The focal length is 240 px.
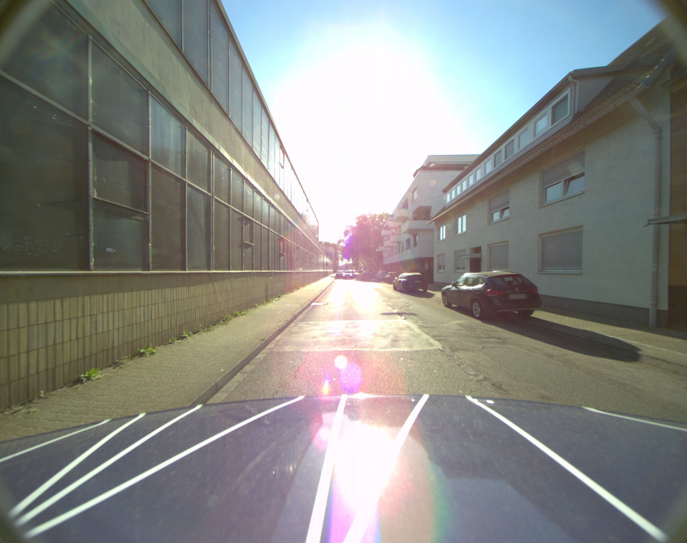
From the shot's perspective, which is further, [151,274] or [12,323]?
[151,274]

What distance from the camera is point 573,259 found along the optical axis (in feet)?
28.0

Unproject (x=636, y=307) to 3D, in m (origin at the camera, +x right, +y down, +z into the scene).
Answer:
(7.91, 0.92, 6.54)

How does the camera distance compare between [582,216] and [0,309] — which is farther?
[582,216]

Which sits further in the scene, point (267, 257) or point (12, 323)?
point (267, 257)

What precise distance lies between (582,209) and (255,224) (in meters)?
11.6

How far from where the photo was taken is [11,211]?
2.45 metres

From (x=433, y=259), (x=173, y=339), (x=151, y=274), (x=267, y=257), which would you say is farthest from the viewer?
(x=433, y=259)

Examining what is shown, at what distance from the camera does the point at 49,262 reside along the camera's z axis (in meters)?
2.79

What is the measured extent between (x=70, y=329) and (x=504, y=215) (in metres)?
15.6

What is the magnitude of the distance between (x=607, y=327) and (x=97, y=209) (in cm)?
1228

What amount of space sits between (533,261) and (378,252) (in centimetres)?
5842

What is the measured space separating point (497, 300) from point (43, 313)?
9418 millimetres

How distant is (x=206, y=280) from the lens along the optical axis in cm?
573

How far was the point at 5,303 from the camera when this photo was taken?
7.70ft

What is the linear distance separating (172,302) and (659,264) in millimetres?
11332

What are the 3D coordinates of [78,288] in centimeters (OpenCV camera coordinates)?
(-330, 18, 299)

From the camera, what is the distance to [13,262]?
2.47 meters

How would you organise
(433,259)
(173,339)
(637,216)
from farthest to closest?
1. (433,259)
2. (637,216)
3. (173,339)

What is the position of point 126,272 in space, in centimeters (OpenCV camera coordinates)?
(-352, -3, 388)

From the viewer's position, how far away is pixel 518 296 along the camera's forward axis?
7601 millimetres

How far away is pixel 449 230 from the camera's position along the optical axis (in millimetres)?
19717

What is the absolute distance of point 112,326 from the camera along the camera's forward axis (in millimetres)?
3431
